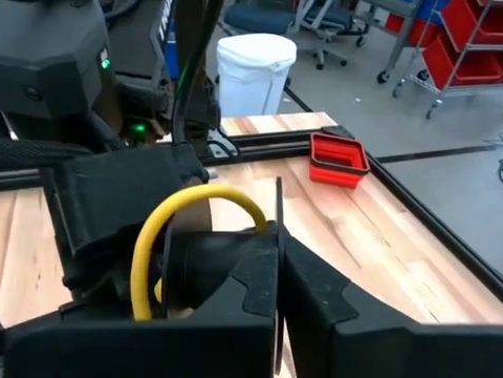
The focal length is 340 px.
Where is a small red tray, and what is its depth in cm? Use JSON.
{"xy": [340, 161], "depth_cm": 71.6}
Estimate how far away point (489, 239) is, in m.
1.794
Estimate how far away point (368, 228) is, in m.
0.597
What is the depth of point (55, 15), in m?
0.151
